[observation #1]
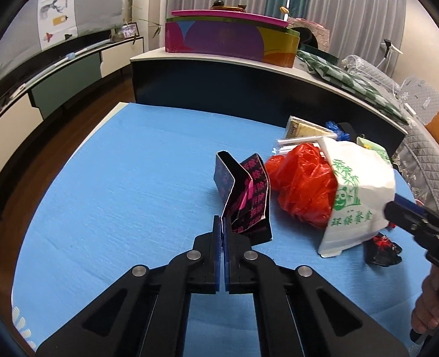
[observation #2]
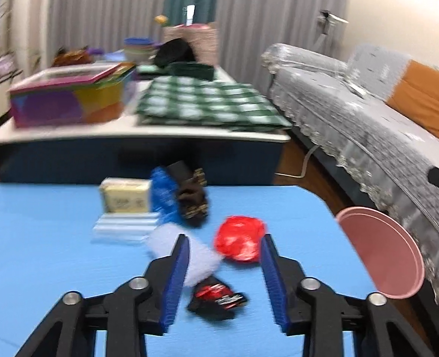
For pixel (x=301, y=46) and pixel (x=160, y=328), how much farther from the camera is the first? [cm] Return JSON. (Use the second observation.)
{"value_cm": 187.1}
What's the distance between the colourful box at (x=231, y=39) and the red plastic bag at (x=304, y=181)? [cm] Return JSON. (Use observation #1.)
{"value_cm": 25.1}
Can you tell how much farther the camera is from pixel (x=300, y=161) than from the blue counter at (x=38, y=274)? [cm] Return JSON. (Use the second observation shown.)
{"value_cm": 95.4}
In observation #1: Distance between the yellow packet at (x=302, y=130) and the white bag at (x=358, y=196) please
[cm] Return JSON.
{"value_cm": 11.8}
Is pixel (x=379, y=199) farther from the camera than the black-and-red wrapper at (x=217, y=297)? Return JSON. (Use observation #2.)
{"value": true}
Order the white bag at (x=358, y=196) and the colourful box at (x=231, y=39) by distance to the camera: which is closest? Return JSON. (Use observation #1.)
{"value": "white bag"}
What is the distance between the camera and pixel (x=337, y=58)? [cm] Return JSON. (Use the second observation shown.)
{"value_cm": 194.7}
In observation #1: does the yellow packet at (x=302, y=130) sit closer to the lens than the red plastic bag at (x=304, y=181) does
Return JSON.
{"value": false}
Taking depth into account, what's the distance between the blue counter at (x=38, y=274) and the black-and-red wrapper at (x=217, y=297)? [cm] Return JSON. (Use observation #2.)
{"value_cm": 23.0}
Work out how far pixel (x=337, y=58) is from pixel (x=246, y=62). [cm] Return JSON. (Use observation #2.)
{"value_cm": 99.7}
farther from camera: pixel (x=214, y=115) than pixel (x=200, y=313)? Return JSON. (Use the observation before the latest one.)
{"value": true}
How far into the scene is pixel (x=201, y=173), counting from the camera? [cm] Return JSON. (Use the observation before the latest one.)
{"value_cm": 20.2}
